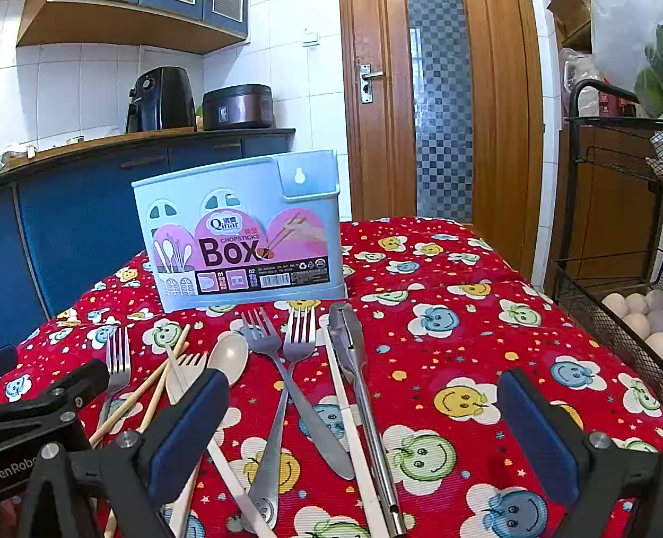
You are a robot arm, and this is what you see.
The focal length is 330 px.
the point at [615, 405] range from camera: 4.6 inches
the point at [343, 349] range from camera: 8.3 inches
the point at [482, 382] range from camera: 6.6 inches
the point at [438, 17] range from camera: 40.7 inches
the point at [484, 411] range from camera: 5.7 inches
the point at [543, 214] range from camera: 47.5 inches
